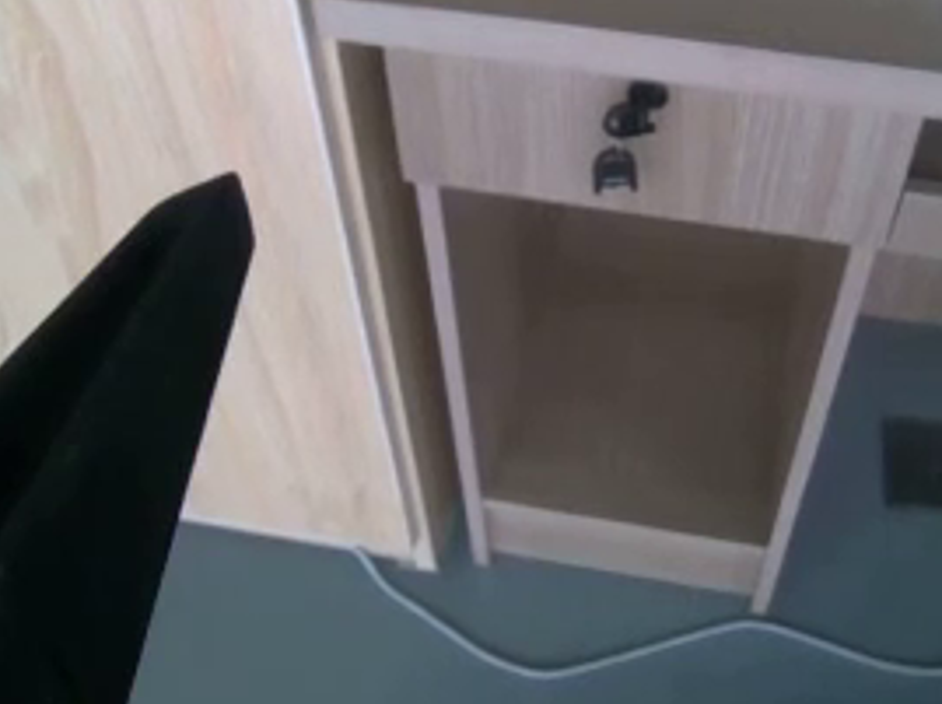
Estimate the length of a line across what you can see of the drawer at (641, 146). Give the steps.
True size ≈ 26.4 cm
Edge pixels: (396, 112), (903, 183)
Size in pixels = √((903 - 396)² + (183 - 112)²) = 512 px
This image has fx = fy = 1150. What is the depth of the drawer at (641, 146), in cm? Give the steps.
Depth = focal length · true size / size in pixels = 1150 · 26.4 / 512 = 59.3 cm
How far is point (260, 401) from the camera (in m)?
0.803
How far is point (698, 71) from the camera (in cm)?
53.3
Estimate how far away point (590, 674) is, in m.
0.955
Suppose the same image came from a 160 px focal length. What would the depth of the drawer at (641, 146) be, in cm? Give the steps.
Depth = focal length · true size / size in pixels = 160 · 26.4 / 512 = 8.2 cm
